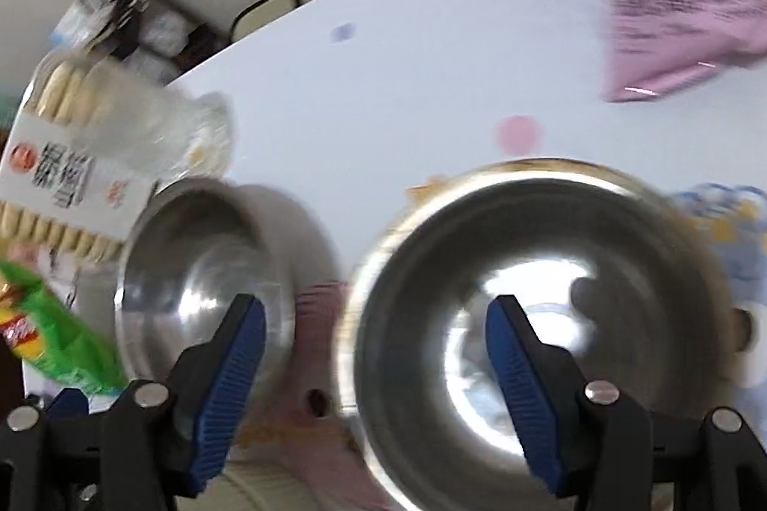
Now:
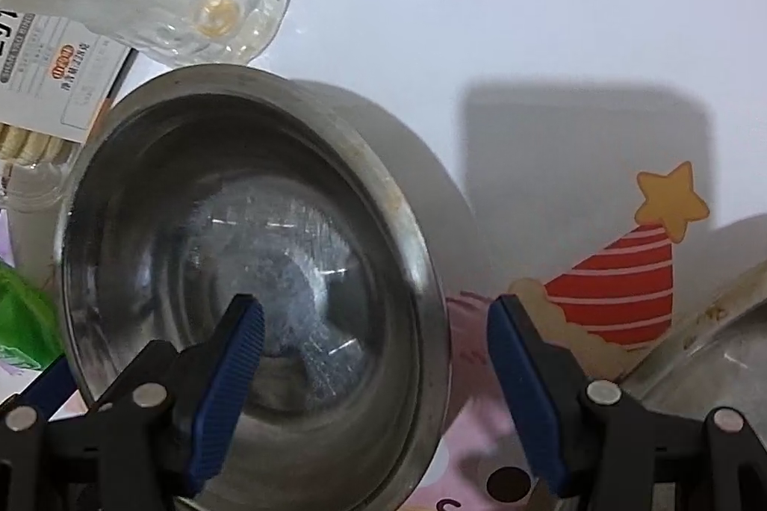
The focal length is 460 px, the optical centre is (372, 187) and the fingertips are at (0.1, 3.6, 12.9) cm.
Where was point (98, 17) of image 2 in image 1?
[132, 160]
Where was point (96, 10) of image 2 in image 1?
[131, 156]
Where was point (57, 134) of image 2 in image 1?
[113, 239]
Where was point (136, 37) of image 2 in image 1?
[154, 171]
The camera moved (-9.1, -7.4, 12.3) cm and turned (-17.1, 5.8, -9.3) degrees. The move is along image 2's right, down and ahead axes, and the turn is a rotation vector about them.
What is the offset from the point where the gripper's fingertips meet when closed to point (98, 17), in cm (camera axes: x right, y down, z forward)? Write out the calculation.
Same point in image 1: (132, 160)
Lens distortion: too large to triangulate
Depth ≈ 13.7 cm
Right of the camera ≈ -9.9 cm
Down from the camera ≈ -6.2 cm
Offset = (right, down, depth) − fingertips = (-9.9, -6.2, 13.7) − (0.1, 3.6, 12.9) = (-10.0, -9.8, 0.8) cm
Between the fingers? no
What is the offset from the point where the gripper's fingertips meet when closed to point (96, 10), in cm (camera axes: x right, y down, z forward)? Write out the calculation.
Same point in image 1: (131, 156)
Lens distortion: too large to triangulate
Depth ≈ 13.2 cm
Right of the camera ≈ -9.7 cm
Down from the camera ≈ -6.2 cm
Offset = (right, down, depth) − fingertips = (-9.7, -6.2, 13.2) − (0.1, 3.6, 12.9) = (-9.8, -9.8, 0.3) cm
Between the fingers? no
